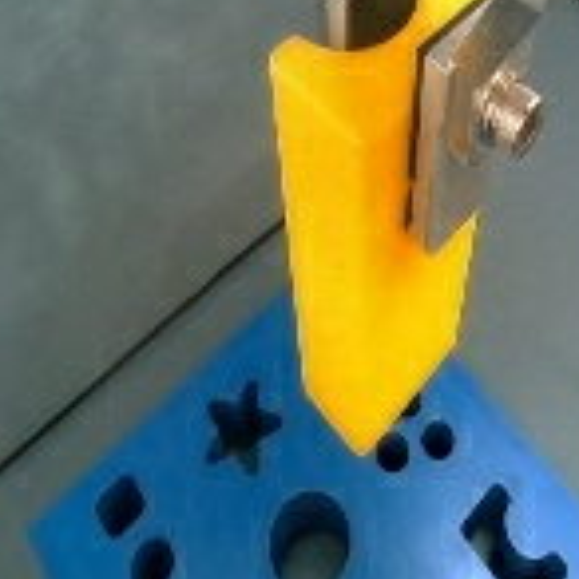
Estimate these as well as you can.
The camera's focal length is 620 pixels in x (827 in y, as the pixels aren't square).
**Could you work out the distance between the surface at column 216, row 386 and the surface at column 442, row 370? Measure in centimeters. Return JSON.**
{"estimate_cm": 13.5}

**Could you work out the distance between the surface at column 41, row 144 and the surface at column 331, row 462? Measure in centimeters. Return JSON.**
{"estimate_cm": 22.5}

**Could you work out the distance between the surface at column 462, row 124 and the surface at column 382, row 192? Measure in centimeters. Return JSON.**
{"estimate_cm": 2.2}

